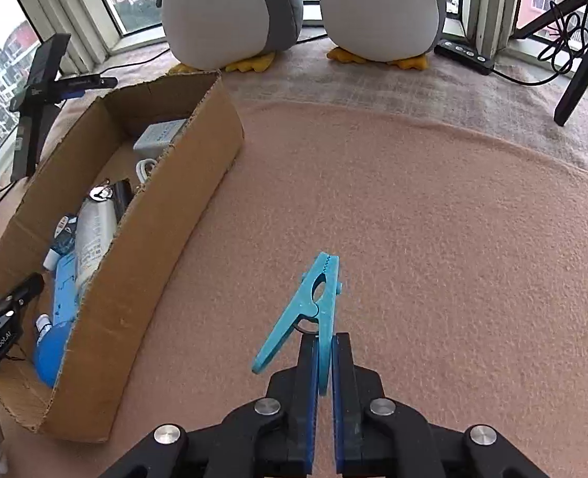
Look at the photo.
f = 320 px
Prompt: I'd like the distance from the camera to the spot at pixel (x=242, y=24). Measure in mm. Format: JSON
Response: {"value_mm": 288}

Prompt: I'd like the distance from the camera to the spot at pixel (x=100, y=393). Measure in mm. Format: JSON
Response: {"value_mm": 147}

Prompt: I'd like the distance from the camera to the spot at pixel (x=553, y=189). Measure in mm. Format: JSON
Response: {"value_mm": 179}

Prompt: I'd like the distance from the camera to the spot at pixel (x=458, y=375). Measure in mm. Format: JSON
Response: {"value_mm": 140}

